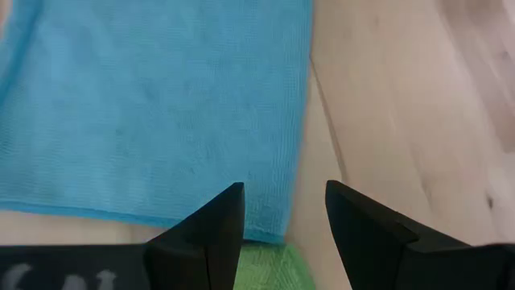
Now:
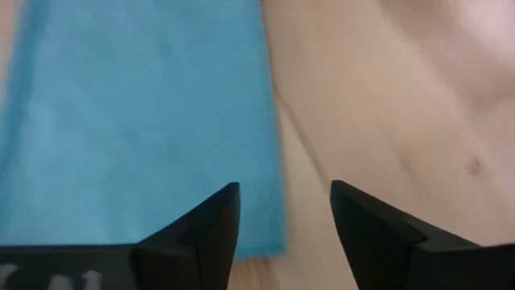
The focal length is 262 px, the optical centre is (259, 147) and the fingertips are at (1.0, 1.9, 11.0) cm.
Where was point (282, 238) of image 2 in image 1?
[284, 231]
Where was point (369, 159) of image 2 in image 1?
[392, 173]
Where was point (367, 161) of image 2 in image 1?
[390, 174]
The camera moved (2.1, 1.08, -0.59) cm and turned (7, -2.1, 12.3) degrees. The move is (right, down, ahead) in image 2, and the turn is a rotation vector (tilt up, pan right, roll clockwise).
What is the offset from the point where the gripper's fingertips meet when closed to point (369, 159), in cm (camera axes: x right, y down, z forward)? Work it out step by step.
Match in image 1: (392, 173)
Lens distortion: small
Without the rotation = (392, 173) rotated by (-7, 2.1, -12.3) degrees = (412, 175)
Parallax in x = 412 - 369 = 43 px
Pixels from centre = 412 - 259 = 153 px
Depth = (focal length * move right - pixels from centre * move ahead) / parallax = (262 * 2.1 - 153 * (-0.59)) / 43 = (550.2 - (-90.27)) / 43 = 640.47 / 43 = 14.9 cm
Right of the camera = (x - centre x) * depth / focal length = (369 - 259) * 14.9 / 262 = 6.3 cm
Down from the camera = (y - centre y) * depth / focal length = (159 - 147) * 14.9 / 262 = 0.7 cm
Offset = (right, down, depth) - fingertips = (6.3, 0.7, 14.9) - (1.0, 1.9, 11.0) = (5.3, -1.2, 3.9) cm
If I closed now, would that point be between the fingertips? no
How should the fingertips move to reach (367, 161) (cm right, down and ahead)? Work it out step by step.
Match in image 1: (390, 174)
Lens distortion: small
Without the rotation = (390, 174) rotated by (-7, 2.1, -12.3) degrees = (410, 177)
Parallax in x = 410 - 367 = 43 px
Pixels from centre = 410 - 259 = 151 px
Depth = (focal length * move right - pixels from centre * move ahead) / parallax = (262 * 2.1 - 151 * (-0.59)) / 43 = (550.2 - (-89.09)) / 43 = 639.29 / 43 = 14.9 cm
Right of the camera = (x - centre x) * depth / focal length = (367 - 259) * 14.9 / 262 = 6.1 cm
Down from the camera = (y - centre y) * depth / focal length = (161 - 147) * 14.9 / 262 = 0.8 cm
Offset = (right, down, depth) - fingertips = (6.1, 0.8, 14.9) - (1.0, 1.9, 11.0) = (5.1, -1.1, 3.9) cm
If I closed now, would that point be between the fingertips? no
